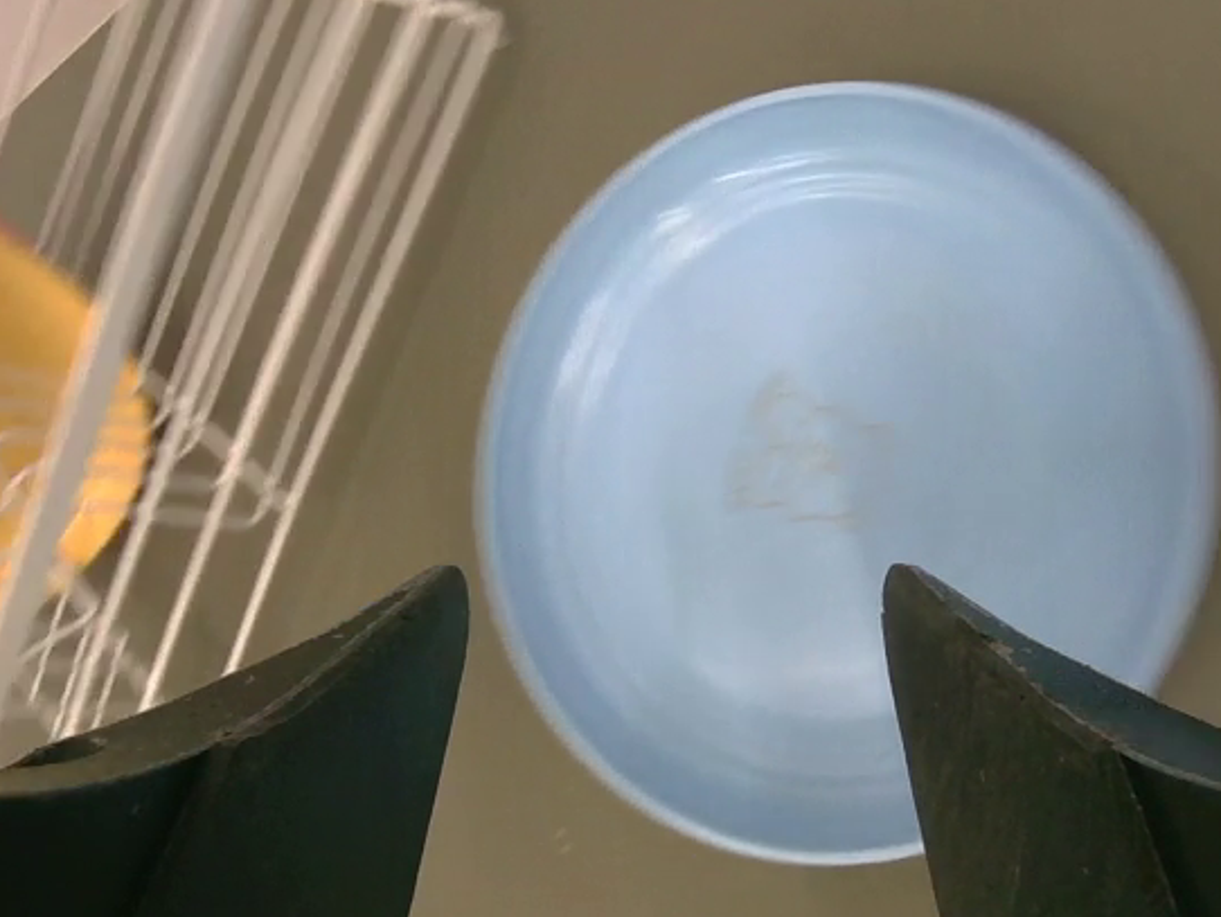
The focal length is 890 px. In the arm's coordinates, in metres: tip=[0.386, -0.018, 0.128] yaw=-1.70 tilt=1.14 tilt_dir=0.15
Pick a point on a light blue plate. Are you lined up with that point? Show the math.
Light blue plate: at (854, 332)
Going straight down, the gripper lands at: (866, 603)
Gap right in the picture ≈ 0.002 m
Gap up in the picture ≈ 0.071 m
Picture right, in the arm's axes = (cos(yaw), sin(yaw)) = (cos(-1.70), sin(-1.70)) = (-0.129, -0.992)
Picture up, in the arm's axes = (-sin(yaw), cos(yaw)) = (0.992, -0.129)
Move = gap right × picture right + gap up × picture up = 0.002 × (-0.129, -0.992) + 0.071 × (0.992, -0.129) = (0.070, -0.011) m
New position = tip + move = (0.386, -0.018) + (0.070, -0.011) = (0.456, -0.029) m
Length of the move = √(0.070² + (-0.011)²) = 0.071 m
Lined up (within 0.02 m)? 0.071 ≥ 0.02, so no
